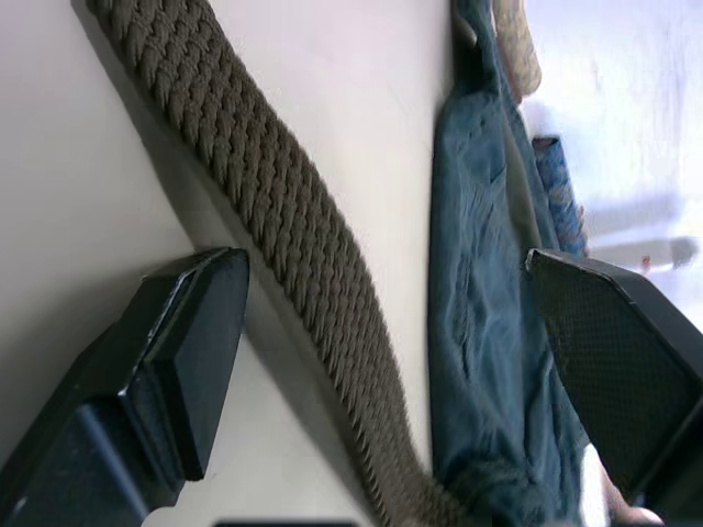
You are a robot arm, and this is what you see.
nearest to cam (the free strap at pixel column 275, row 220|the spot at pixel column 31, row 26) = spot at pixel column 31, row 26
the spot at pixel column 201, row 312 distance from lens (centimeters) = 6.7
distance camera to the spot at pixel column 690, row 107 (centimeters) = 65.2
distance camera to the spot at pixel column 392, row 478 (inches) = 5.2
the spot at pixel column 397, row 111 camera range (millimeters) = 194
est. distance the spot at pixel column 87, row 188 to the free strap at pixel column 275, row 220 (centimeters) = 3.5
